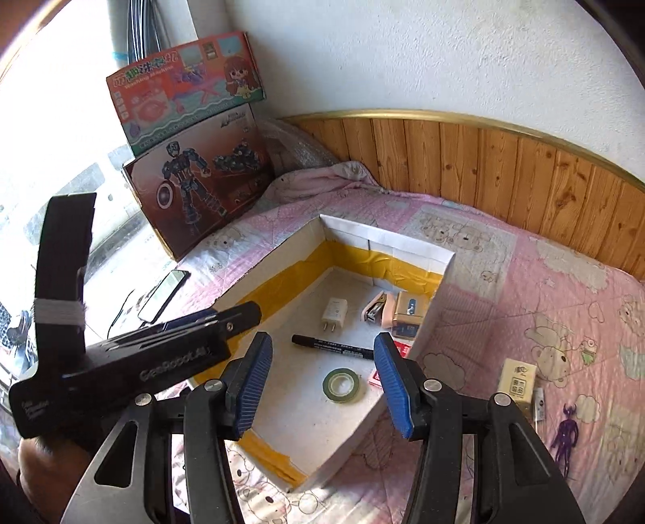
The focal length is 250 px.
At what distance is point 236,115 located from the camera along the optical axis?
0.62m

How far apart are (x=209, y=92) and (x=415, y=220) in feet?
2.27

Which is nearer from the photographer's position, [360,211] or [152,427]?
[152,427]

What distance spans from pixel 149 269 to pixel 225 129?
0.50 metres

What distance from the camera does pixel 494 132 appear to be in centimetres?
35.8

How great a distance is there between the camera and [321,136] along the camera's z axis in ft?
2.22

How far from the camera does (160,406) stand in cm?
6.4

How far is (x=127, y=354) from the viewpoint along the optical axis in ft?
0.23

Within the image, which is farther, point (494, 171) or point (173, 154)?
point (173, 154)

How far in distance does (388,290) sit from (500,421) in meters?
0.35

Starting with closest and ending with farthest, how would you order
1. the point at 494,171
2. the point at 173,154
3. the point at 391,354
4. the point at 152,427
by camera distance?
1. the point at 152,427
2. the point at 391,354
3. the point at 494,171
4. the point at 173,154

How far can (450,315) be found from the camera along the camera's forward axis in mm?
342

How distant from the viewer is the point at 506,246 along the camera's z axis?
40.8 centimetres

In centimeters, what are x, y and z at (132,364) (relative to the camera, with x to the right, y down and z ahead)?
(-7.0, 3.4, 6.7)

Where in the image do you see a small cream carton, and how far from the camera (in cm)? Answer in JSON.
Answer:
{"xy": [516, 381], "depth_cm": 21.6}

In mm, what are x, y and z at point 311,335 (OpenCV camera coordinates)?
(-17, 96, 375)

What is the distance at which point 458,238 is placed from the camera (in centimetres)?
45.9

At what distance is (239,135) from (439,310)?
732 millimetres

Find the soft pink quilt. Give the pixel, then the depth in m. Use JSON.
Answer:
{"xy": [524, 290], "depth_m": 0.327}

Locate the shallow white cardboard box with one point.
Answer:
(440, 300)
